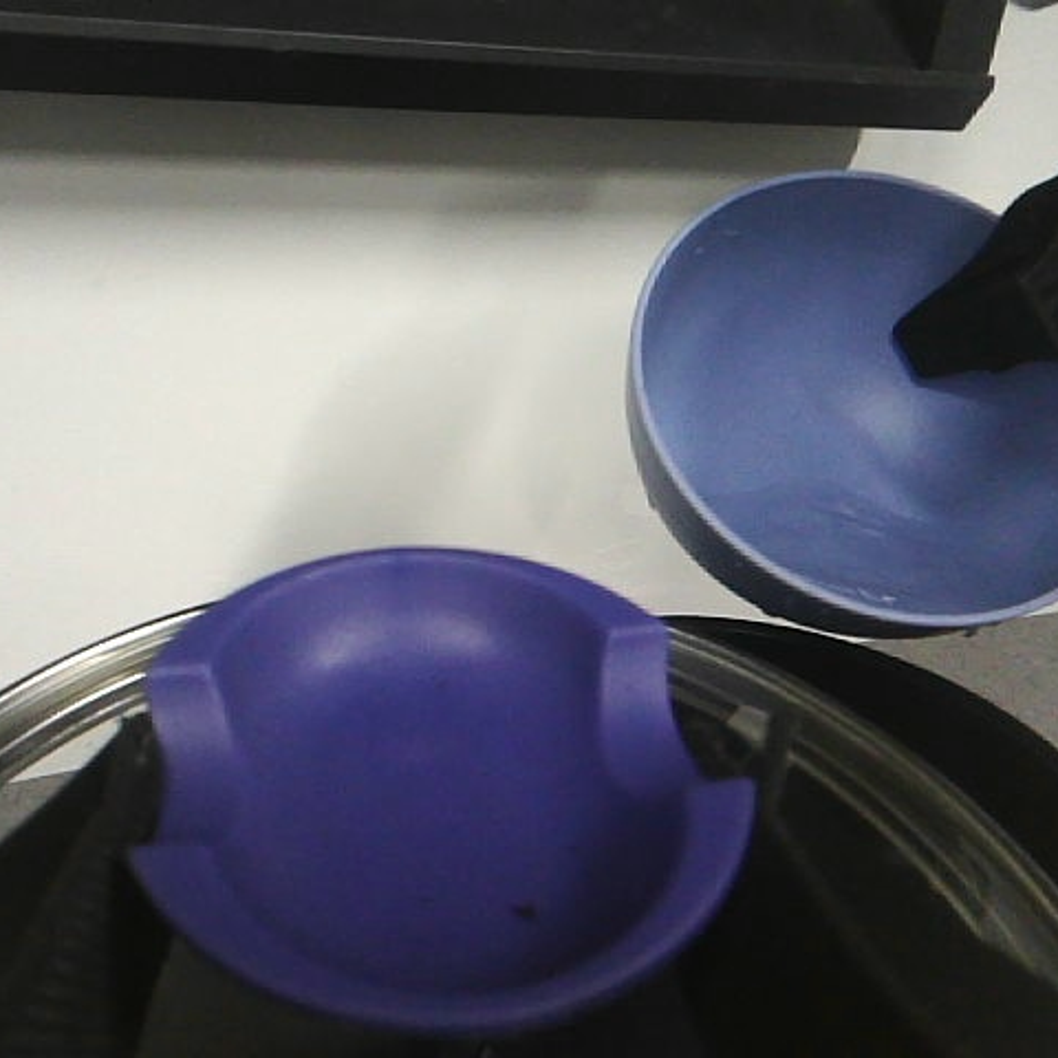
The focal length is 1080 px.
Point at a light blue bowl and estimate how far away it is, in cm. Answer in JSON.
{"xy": [832, 397], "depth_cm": 35.0}
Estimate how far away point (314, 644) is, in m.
0.123
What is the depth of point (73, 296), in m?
0.446
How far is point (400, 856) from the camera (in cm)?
10.6
